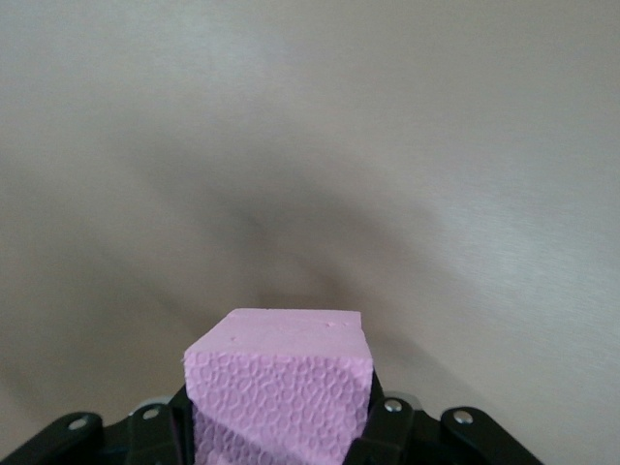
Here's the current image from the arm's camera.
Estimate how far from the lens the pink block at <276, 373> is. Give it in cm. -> It's 11.2 cm away.
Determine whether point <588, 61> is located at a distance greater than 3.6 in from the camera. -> yes
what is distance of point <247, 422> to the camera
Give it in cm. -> The camera is 11.5 cm from point <247, 422>.
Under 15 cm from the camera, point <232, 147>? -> no
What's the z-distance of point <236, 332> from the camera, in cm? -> The depth is 13.4 cm.
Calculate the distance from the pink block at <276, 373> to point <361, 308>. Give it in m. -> Looks like 0.114 m.
